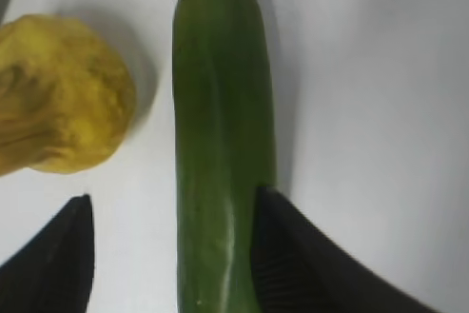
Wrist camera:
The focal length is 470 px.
[request] To grab the pear located at [47, 97] from the side while staying clear of the cucumber located at [222, 160], approach from its right or left side, camera's view?
[reply] left
[request] On a slide of this picture viewed from its printed side, which way from the cucumber located at [222, 160] is the pear located at [47, 97], right or left?
[reply] left
[request] In image coordinates where y increases downward, which object has the smaller y value: the pear located at [47, 97] or the cucumber located at [222, 160]?
[reply] the pear
[request] Reading the picture upward from its lower edge, which comes last, the pear located at [47, 97] or the cucumber located at [222, 160]?
[reply] the pear
